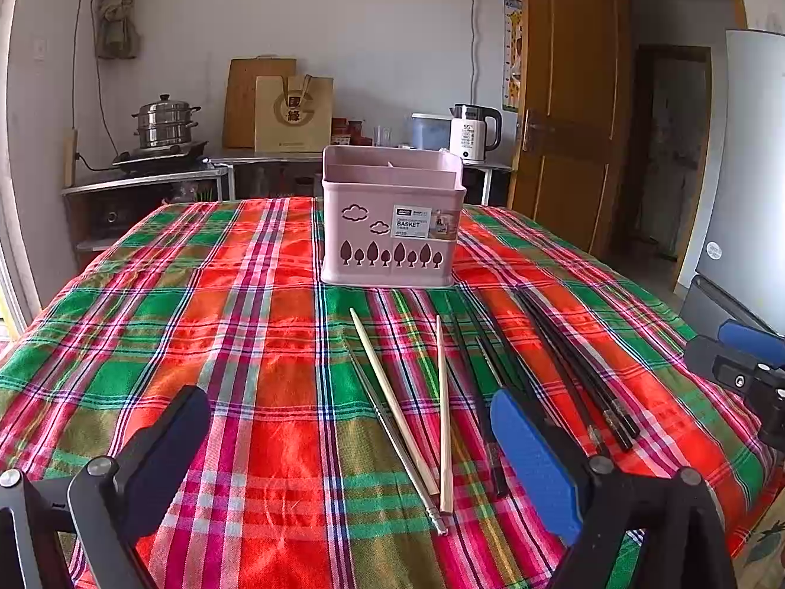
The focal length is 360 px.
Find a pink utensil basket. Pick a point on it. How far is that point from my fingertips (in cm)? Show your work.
Where the fingertips would meet: pixel (351, 380), depth ~ 13.1 cm
Pink utensil basket: pixel (390, 203), depth ~ 35.1 cm
Ahead = object depth - fingertip depth = 35.1 - 13.1 = 22.0 cm
Right of the fingertips ~ 3.9 cm
Down from the fingertips ~ -11.6 cm
Straight-line distance = sqrt(ahead**2 + right**2 + down**2) = sqrt(22.0**2 + 3.9**2 + (-11.6)**2) = 25.2 cm
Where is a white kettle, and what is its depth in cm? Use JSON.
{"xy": [469, 129], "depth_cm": 125.3}
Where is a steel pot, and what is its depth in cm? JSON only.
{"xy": [167, 124], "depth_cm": 120.9}
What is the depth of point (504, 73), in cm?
156.1
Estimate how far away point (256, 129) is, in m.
1.316
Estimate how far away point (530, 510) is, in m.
0.154
